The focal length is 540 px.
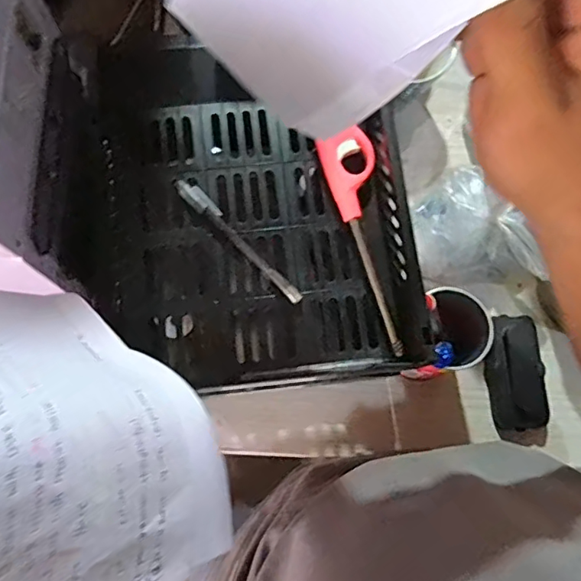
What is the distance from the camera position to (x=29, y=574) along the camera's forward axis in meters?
0.20

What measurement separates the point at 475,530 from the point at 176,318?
0.25m

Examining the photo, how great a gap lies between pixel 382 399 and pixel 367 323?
119 millimetres

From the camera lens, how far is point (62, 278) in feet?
2.14

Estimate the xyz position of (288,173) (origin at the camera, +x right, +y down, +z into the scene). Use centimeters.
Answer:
(-0.2, -10.1, 47.2)

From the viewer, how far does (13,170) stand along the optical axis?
1.794ft

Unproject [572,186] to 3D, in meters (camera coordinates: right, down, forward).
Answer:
(0.113, -0.042, 0.225)

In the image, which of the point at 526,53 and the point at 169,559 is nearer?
the point at 526,53

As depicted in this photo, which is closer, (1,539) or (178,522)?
(1,539)

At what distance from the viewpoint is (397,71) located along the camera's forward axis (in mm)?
254

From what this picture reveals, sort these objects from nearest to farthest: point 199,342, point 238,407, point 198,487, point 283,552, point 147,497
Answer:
point 147,497 → point 198,487 → point 283,552 → point 199,342 → point 238,407

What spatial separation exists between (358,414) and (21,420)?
1.200 ft

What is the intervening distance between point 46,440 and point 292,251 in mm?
280

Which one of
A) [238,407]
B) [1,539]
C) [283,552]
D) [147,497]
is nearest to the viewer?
[1,539]

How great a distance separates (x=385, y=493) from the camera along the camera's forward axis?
37.7 centimetres

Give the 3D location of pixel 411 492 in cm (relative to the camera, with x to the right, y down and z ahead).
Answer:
(8.1, 13.6, 36.8)

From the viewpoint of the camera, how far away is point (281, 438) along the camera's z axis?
1.713 ft

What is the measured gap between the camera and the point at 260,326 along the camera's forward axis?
44.1 centimetres

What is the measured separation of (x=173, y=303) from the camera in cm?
43.2

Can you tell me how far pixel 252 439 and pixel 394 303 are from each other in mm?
193

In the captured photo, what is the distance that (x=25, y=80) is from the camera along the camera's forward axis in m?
0.57

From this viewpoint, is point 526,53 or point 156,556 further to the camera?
point 156,556

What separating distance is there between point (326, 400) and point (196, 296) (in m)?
0.18
